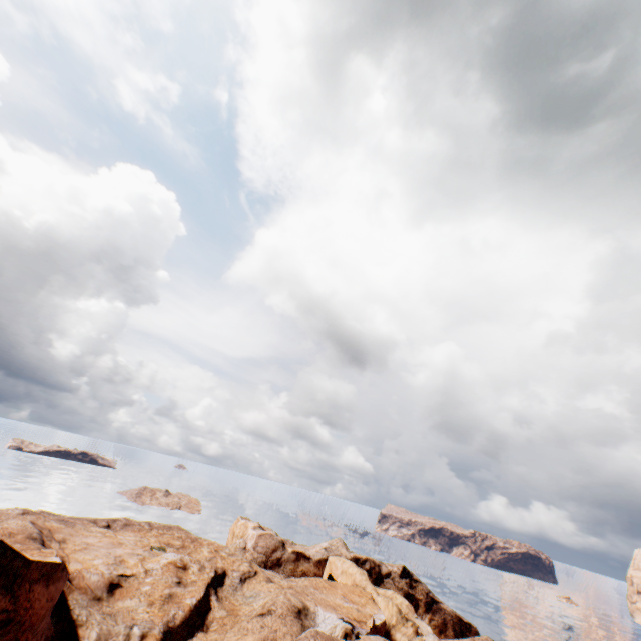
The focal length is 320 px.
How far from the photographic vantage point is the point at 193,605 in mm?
27781

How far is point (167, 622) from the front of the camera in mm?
24531

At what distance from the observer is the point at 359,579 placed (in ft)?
171

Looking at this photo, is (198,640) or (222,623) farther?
(222,623)

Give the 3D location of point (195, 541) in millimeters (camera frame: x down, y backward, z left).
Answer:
(39901, -57906, 22529)

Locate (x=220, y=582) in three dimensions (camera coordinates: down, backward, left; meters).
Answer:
(28.75, -35.19, 10.94)

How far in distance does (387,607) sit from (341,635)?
28530mm

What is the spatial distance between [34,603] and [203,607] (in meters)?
20.5

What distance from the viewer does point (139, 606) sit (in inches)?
1025

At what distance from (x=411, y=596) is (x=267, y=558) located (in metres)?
31.4

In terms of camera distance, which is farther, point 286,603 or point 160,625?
point 286,603

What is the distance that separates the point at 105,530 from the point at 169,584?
17267mm

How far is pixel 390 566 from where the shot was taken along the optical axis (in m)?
67.3

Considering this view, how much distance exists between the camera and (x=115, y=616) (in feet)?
78.5

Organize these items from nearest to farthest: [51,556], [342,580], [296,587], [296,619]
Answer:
1. [51,556]
2. [296,619]
3. [296,587]
4. [342,580]

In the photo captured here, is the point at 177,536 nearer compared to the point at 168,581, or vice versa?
the point at 168,581

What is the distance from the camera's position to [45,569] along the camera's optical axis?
575 inches

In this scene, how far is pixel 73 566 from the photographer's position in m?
27.7

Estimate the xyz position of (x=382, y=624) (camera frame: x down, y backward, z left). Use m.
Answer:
(36.87, -38.88, -7.47)

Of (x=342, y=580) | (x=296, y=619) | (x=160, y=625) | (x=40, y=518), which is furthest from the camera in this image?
(x=342, y=580)

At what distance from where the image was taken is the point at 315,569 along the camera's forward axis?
58.4 meters

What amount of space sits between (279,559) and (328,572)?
8.92m

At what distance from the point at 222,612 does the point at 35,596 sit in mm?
22464
